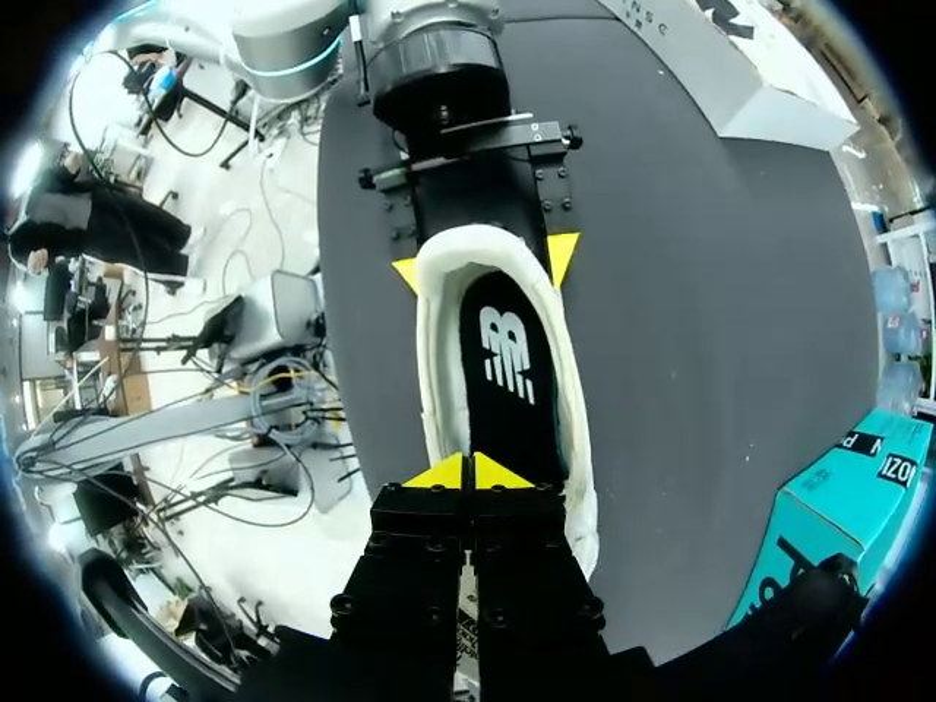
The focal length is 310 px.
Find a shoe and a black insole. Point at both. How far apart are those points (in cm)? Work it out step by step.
Shoe: at (502, 398), depth ≈ 19.0 cm
Black insole: at (505, 347), depth ≈ 18.5 cm
Offset in the image plane ≈ 3.2 cm
Depth offset = 19.0 − 18.5 = 0.5 cm
Total distance = √(offset in the image plane² + depth offset²) = √(3.2² + 0.5²) = 3.2 cm
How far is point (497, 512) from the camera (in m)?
0.08
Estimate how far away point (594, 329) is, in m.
0.21
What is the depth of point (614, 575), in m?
0.21
